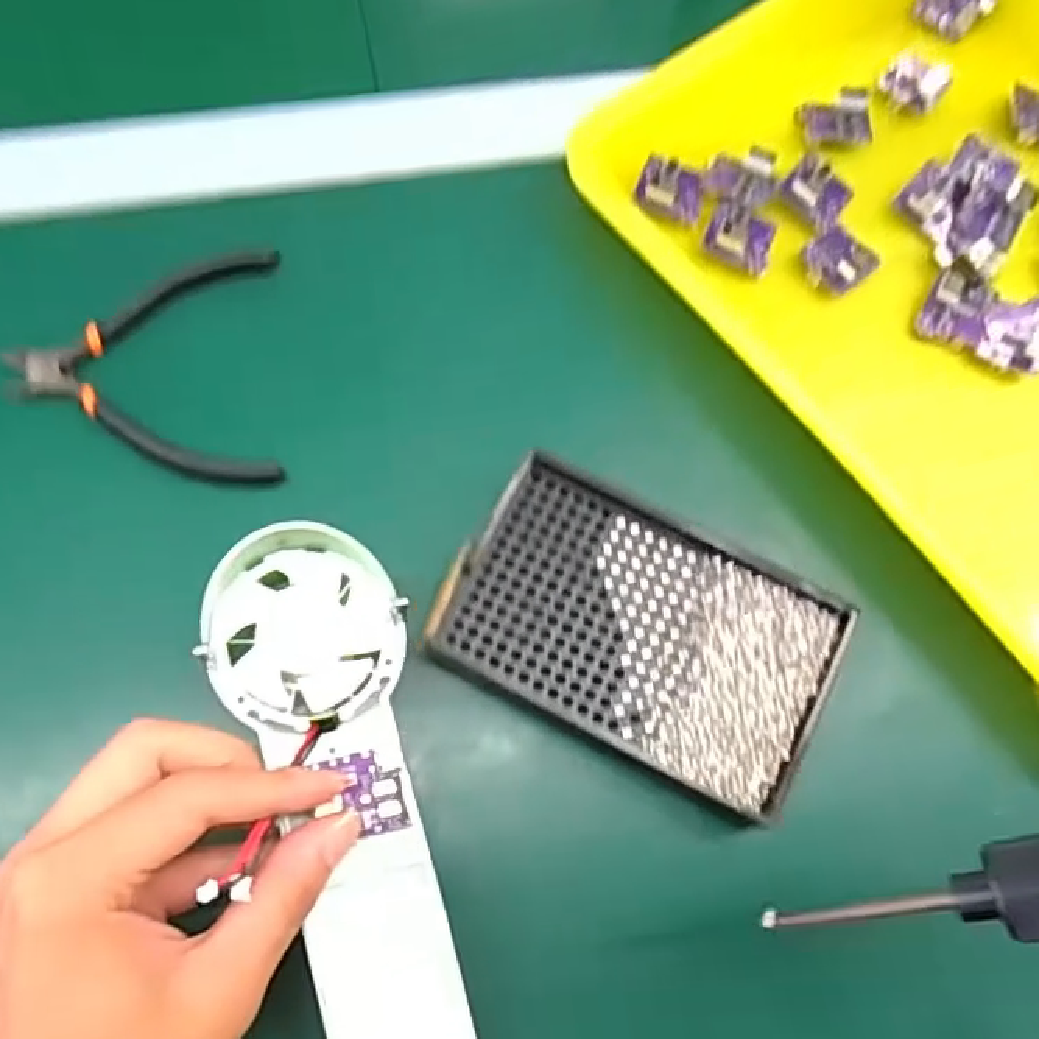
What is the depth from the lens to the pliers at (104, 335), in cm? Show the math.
Opposite edges: (4, 356), (283, 480)
Physical size across the line of sight ≈ 12.3 cm
Size in pixels = √((283 - 4)² + (480 - 356)²) = 305 px
Focal length ≈ 890 px
Depth = focal length · physical size / size in pixels = 890 · 12.3 / 305 = 35.9 cm
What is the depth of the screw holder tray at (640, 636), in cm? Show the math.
Opposite edges: (459, 553), (813, 732)
Physical size across the line of sight ≈ 14.9 cm
Size in pixels = √((813 - 459)² + (732 - 553)²) = 397 px
Depth = focal length · physical size / size in pixels = 890 · 14.9 / 397 = 33.4 cm
